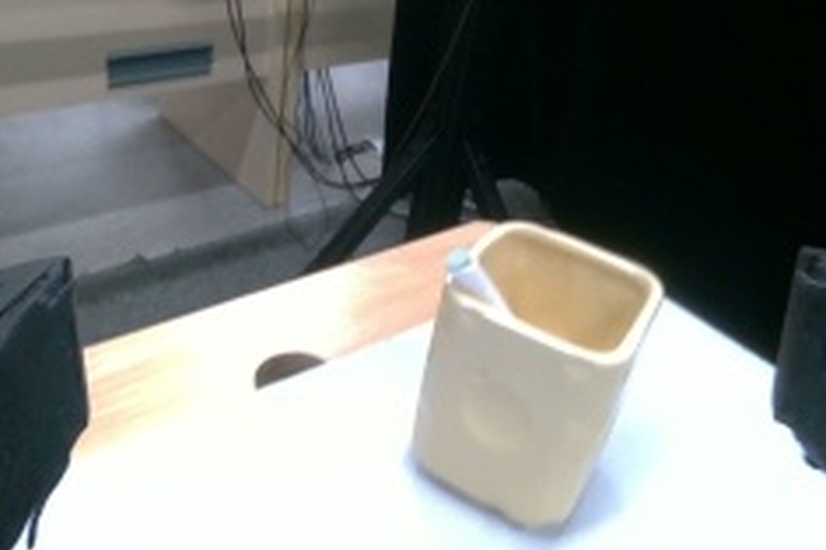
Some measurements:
* **the cup real width:** 8.0 centimetres
* **the cup longest dimension:** 12.9 centimetres
* **the cup z distance from camera:** 30.3 centimetres
